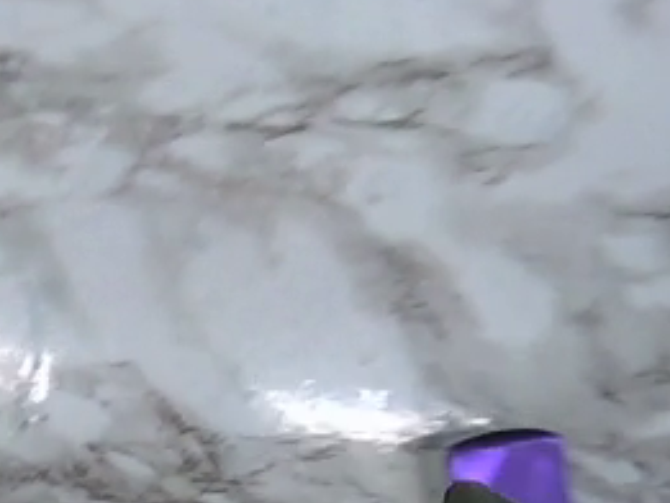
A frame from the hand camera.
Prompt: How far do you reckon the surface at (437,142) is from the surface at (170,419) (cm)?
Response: 14.7

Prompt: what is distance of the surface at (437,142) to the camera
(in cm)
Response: 40.2

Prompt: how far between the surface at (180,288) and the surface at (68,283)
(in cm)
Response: 4.3

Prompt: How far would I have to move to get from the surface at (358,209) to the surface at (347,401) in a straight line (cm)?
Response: 7.3

